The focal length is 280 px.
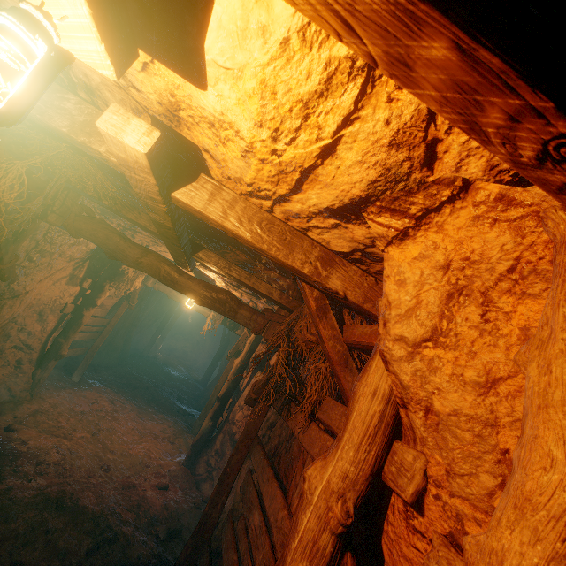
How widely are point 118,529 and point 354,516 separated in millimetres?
4714

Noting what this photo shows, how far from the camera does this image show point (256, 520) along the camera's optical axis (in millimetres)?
2785

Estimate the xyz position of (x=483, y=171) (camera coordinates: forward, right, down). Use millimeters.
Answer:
(1271, 900, -503)

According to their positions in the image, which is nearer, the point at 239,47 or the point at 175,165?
the point at 239,47

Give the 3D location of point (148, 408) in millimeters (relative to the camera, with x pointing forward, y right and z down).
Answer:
(9805, -4673, 4336)

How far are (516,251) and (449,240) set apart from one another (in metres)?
0.29

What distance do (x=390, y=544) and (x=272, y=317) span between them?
298 cm

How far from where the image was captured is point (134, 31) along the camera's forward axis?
1.28 meters

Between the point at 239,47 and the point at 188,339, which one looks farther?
the point at 188,339

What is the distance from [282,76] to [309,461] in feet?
9.59

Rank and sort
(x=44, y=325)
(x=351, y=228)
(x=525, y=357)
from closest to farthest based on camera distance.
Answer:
(x=525, y=357) → (x=351, y=228) → (x=44, y=325)

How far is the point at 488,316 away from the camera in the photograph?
144cm

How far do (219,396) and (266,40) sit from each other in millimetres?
7612

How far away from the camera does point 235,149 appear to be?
5.56ft

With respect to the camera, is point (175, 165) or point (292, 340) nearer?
point (175, 165)

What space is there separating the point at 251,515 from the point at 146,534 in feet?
10.3

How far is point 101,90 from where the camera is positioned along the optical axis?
2.12 m

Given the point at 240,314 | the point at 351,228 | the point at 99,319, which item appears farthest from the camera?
the point at 99,319

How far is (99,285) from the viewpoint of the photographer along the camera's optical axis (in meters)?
7.16

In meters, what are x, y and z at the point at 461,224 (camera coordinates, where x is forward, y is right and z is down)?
(1.45, 0.91, -0.30)

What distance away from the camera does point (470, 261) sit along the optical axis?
4.87 ft

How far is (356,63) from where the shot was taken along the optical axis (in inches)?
43.7

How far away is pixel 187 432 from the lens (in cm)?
927
